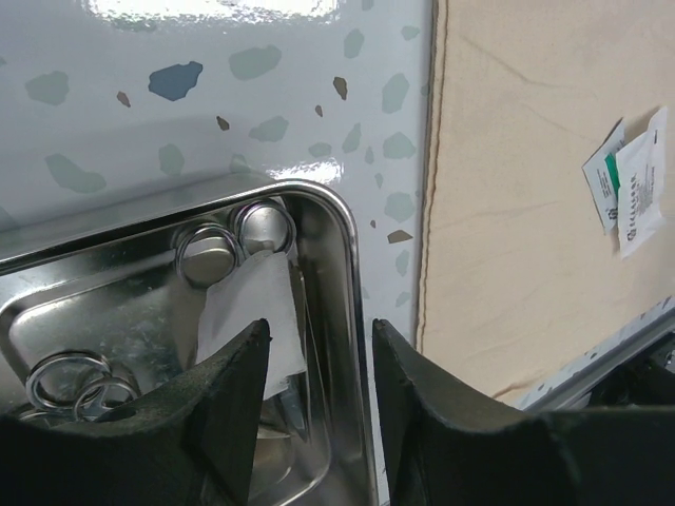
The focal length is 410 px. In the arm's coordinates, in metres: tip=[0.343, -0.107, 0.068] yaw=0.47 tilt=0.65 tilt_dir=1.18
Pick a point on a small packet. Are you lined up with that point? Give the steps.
Small packet: at (640, 160)
Going straight down, the gripper lands at: (276, 277)
Gap right in the image ≈ 0.315 m
Gap up in the image ≈ 0.021 m
Image right, in the arm's axes = (cos(yaw), sin(yaw)) = (cos(0.47), sin(0.47)) = (0.892, 0.453)
Image up, in the arm's axes = (-sin(yaw), cos(yaw)) = (-0.453, 0.892)
Move = gap right × image right + gap up × image up = 0.315 × (0.892, 0.453) + 0.021 × (-0.453, 0.892) = (0.271, 0.161) m
New position = tip + move = (0.343, -0.107) + (0.271, 0.161) = (0.614, 0.054) m
Length of the move = √(0.271² + 0.161²) = 0.315 m
Lined up (within 0.02 m)? 0.315 ≥ 0.02, so no
